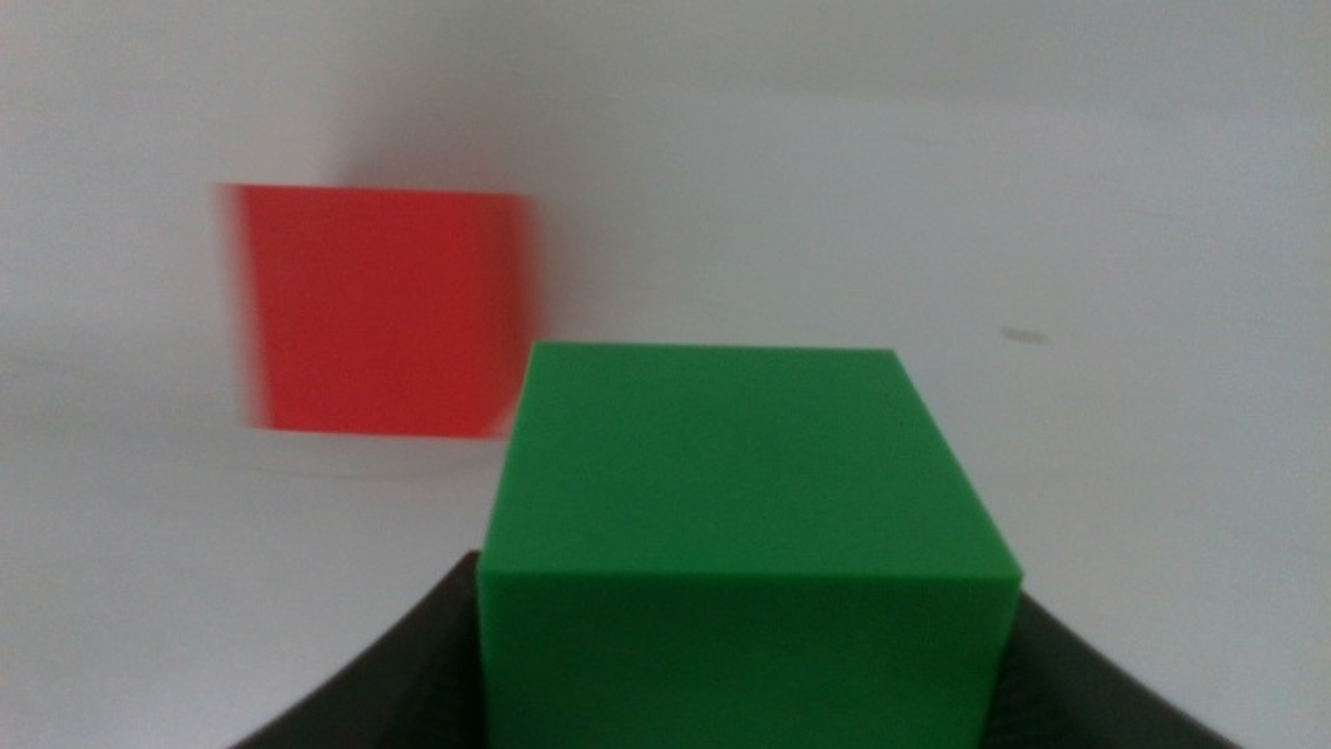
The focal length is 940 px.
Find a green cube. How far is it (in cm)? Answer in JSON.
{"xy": [751, 573], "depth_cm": 9.0}
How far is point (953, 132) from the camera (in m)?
0.228
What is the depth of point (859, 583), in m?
0.092
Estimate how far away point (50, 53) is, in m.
0.239
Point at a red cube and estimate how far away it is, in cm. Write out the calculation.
Location: (381, 269)
Endpoints: (376, 433), (383, 190)
Size in the image = sqrt((383 - 376)**2 + (433 - 190)**2) = 243 px
True size ~ 5.0 cm
Depth = focal length * true size / size in the image = 940 * 5.0 / 243 = 19.3 cm
